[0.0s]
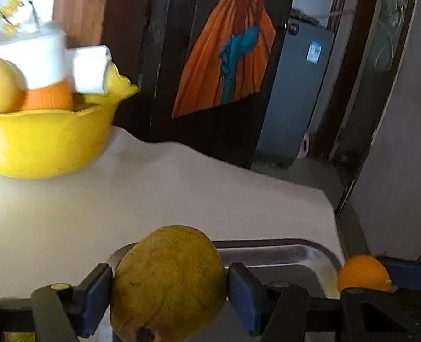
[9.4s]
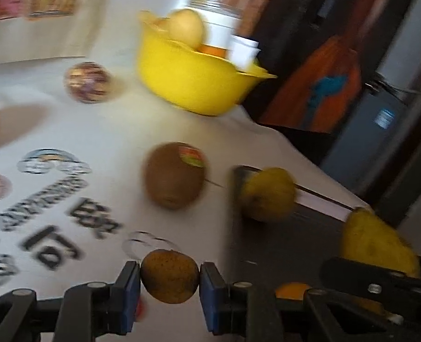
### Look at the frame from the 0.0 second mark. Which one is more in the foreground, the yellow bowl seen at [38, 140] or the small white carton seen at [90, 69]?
yellow bowl

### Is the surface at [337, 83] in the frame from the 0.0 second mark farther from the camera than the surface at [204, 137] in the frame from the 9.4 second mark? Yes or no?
Yes.

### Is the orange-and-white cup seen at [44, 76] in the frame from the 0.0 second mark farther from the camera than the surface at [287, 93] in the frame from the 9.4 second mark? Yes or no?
No.

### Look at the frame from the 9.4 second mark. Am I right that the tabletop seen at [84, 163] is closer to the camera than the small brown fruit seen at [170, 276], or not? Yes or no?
No.

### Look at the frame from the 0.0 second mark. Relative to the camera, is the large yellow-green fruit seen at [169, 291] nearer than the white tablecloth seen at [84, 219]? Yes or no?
Yes.

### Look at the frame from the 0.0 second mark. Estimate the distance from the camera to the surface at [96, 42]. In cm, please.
41.6

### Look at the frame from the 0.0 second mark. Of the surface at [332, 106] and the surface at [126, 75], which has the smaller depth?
surface at [126, 75]

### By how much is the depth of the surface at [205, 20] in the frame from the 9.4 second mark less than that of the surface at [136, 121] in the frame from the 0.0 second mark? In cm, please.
27.6

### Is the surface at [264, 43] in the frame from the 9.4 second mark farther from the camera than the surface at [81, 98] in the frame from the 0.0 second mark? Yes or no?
Yes.

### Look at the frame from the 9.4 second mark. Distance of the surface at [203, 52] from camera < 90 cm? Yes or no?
Yes.

